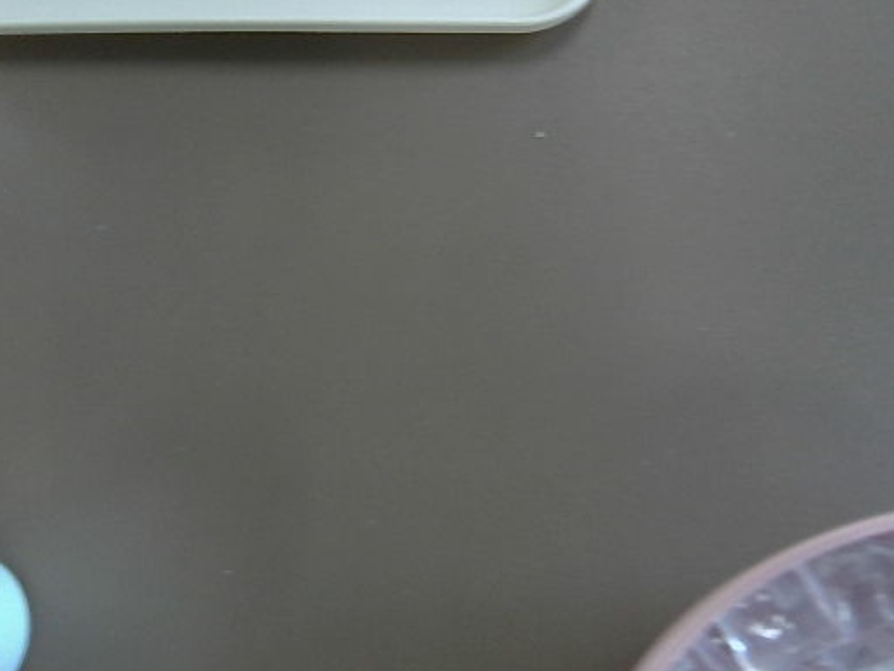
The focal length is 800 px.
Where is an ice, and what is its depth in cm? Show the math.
Location: (782, 626)
Endpoints: (736, 657), (823, 600)
Apparent size = sqrt((823 - 736)^2 + (657 - 600)^2) = 104 px
True size ≈ 2.7 cm
Distance from the camera = focal length * true size / apparent size = 800 * 2.7 / 104 = 20.8 cm
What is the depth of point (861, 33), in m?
0.31
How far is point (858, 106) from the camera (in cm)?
30.2
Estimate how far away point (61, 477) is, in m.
0.30
